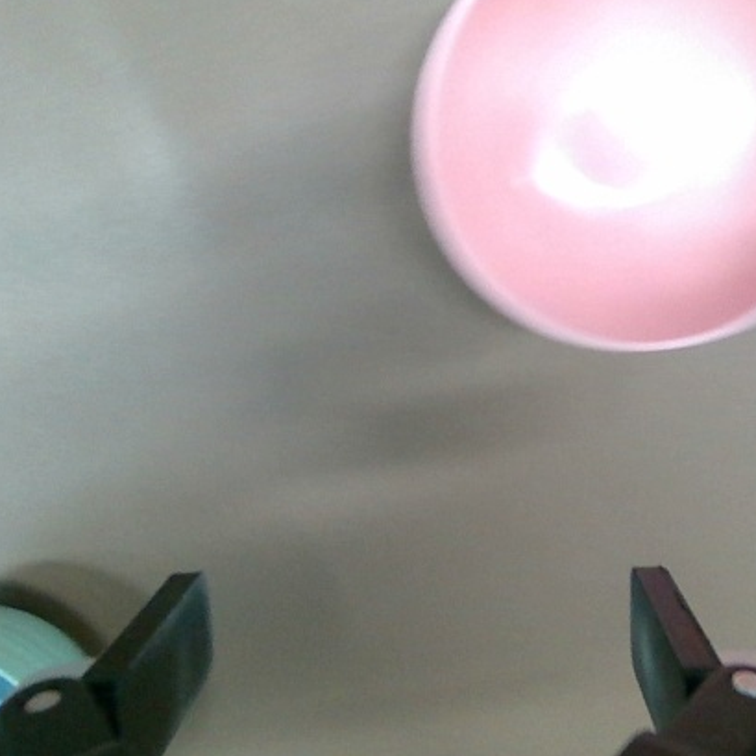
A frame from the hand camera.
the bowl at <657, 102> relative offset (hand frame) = 0.08 metres right / 0.13 metres up / 0.11 metres forward
